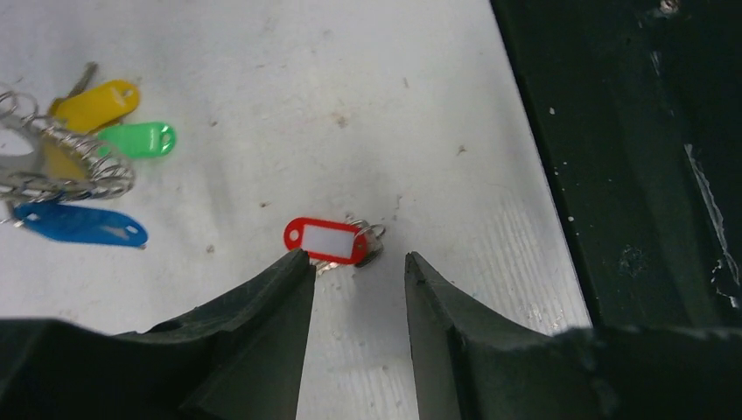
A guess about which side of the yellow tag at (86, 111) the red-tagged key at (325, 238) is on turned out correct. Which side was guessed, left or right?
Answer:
Right
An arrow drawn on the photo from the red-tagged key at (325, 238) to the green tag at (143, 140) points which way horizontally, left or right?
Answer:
Left
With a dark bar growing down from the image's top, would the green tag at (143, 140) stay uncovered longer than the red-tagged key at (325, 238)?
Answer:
No
